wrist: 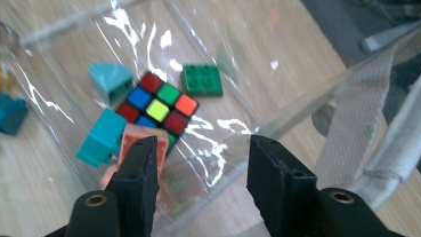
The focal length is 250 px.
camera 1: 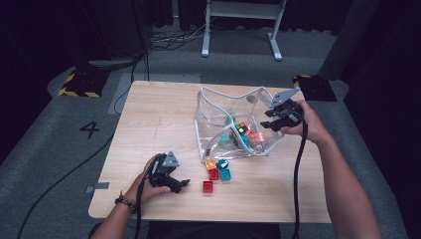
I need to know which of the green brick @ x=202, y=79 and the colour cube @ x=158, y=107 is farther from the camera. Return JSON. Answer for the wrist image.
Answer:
{"answer": "green brick"}
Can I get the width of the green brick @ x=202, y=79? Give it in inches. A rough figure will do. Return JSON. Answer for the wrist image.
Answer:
{"answer_in": 2}
